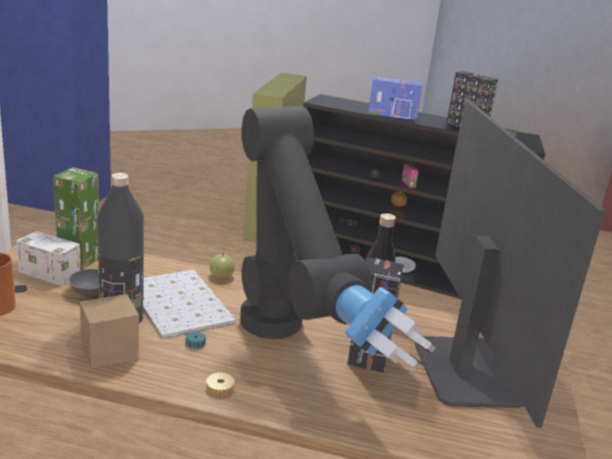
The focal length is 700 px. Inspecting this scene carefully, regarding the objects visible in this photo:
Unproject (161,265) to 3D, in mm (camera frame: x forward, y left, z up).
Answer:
(1666, 344, -86)

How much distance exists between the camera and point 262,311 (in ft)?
4.698

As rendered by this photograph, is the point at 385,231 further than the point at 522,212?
Yes

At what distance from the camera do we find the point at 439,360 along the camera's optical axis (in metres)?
1.398

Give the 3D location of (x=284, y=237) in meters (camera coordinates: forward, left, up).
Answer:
(1.380, 0.042, -0.015)

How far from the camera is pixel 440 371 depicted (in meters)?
1.364

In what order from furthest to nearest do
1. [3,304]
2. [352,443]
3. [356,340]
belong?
[3,304] > [352,443] > [356,340]

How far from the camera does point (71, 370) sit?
126.6 centimetres

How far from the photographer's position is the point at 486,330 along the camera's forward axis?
1292 millimetres

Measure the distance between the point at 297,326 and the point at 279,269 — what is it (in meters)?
0.135

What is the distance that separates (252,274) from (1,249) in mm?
1365

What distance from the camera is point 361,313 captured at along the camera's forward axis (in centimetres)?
107.0

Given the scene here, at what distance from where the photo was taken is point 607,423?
2.407 metres

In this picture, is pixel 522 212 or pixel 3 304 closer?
pixel 522 212

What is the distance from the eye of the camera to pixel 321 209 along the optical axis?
4.073 feet

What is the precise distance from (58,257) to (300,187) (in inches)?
23.47

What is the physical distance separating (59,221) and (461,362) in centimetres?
92.4
